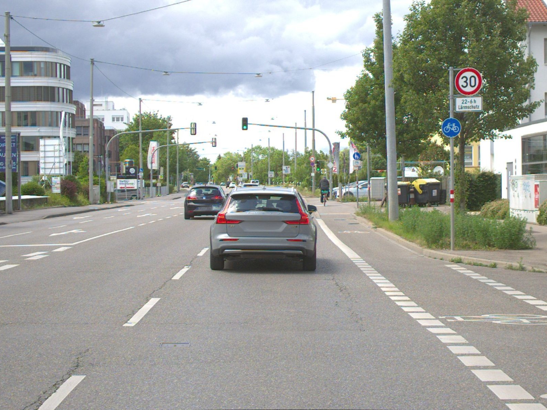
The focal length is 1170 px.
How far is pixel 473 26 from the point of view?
92.9ft

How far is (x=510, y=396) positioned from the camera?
326 inches

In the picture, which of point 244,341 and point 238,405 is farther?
point 244,341

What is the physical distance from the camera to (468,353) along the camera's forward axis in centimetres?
1046

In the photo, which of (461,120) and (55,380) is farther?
(461,120)

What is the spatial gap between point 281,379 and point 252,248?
10.1 metres

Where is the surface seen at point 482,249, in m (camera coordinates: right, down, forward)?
(4.53, 0.95, 25.30)

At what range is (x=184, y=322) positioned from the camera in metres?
12.7

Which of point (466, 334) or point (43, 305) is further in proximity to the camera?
point (43, 305)

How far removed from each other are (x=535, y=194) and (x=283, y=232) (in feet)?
74.9

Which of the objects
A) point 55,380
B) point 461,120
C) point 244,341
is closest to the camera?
point 55,380

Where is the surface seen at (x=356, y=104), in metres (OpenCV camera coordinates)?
(3.54, -4.28, 49.92)

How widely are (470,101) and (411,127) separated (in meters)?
23.2

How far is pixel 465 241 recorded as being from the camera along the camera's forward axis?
26.3 metres

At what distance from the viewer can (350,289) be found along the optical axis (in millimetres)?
16644

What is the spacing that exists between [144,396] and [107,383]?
2.06 ft

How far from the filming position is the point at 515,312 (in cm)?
1379

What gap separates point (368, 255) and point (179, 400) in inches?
665

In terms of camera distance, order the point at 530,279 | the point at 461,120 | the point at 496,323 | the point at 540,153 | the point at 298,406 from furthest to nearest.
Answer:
the point at 540,153 > the point at 461,120 > the point at 530,279 > the point at 496,323 > the point at 298,406

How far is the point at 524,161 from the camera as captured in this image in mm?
49664

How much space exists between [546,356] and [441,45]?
63.1ft

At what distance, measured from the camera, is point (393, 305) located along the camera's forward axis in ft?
47.3

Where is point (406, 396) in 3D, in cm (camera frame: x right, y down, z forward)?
(95, 136, 838)
